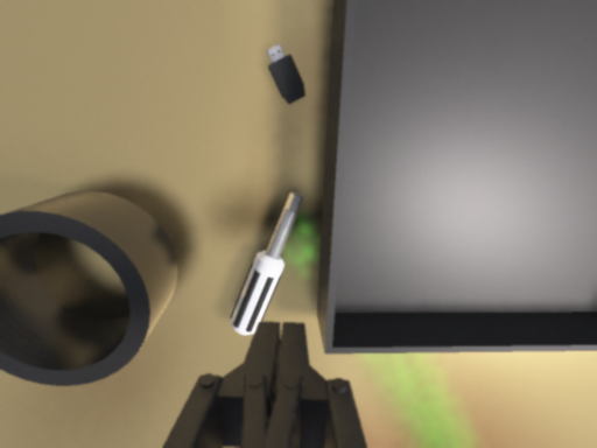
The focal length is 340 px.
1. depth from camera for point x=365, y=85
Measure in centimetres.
approx. 18.8 cm
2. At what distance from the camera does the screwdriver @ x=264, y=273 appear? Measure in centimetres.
approx. 19.9 cm
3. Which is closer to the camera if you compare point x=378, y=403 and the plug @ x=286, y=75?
the plug @ x=286, y=75
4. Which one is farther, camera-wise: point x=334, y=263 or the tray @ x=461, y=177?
the tray @ x=461, y=177
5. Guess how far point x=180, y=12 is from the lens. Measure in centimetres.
approx. 17.5 cm
